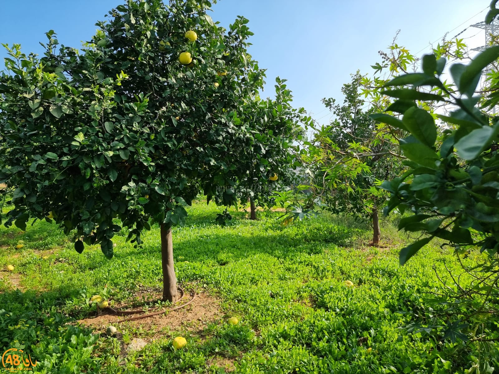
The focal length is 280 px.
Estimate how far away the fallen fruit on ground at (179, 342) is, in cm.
256.2
